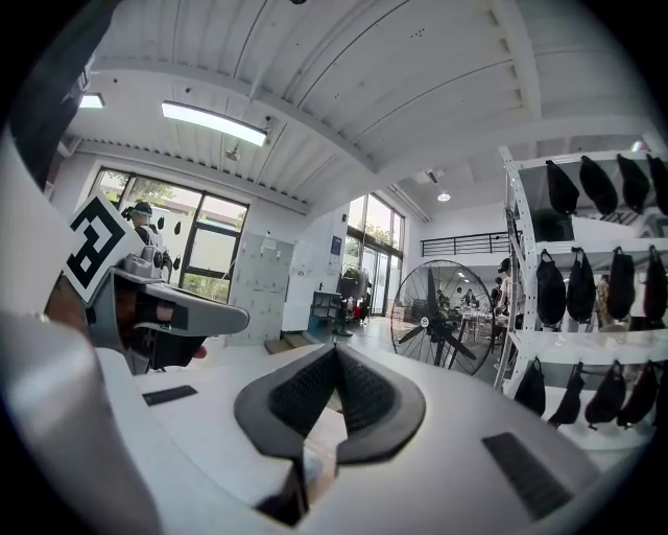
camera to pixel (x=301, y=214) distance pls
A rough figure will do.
3.40 m
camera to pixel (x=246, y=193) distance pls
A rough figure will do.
2.71 m
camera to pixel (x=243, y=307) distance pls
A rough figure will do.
2.26 m
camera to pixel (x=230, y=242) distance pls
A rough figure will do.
2.75 m
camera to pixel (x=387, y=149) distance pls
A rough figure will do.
1.67 m
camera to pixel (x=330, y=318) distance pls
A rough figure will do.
3.56 m
